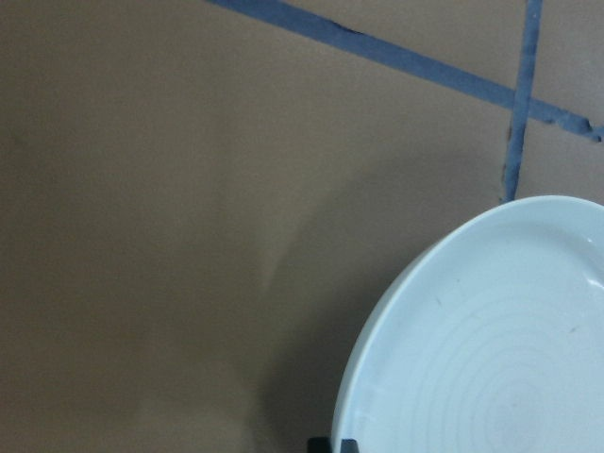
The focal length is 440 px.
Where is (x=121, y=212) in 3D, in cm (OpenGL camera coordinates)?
(-6.0, 0.5, -14.6)

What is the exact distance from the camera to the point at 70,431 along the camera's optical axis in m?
0.142

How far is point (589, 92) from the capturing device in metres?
0.229

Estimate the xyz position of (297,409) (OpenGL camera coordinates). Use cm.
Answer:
(-0.2, -7.0, -17.2)

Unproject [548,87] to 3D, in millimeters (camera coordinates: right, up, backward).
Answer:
(122, 70, -217)

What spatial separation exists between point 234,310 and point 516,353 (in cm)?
13.1

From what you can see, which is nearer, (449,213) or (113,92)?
(113,92)

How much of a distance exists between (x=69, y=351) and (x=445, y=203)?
0.158 m

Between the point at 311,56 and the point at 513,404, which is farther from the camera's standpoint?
the point at 513,404

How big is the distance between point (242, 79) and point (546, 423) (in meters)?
0.207

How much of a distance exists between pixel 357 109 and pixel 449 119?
0.047 metres

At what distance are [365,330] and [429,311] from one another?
29 millimetres

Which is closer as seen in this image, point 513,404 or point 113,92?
point 113,92

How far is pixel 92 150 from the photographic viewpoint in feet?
0.465

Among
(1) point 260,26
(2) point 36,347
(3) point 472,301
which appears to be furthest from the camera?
(3) point 472,301

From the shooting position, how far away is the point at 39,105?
13.6 centimetres

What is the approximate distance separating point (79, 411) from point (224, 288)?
0.061 metres

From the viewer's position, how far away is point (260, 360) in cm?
16.6

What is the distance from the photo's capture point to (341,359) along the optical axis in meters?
0.178

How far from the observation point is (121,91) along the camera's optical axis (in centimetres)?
14.4

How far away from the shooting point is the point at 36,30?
13.5 cm

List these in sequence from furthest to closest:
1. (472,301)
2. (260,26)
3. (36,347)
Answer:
(472,301)
(260,26)
(36,347)

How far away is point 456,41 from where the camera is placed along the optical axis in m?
0.195
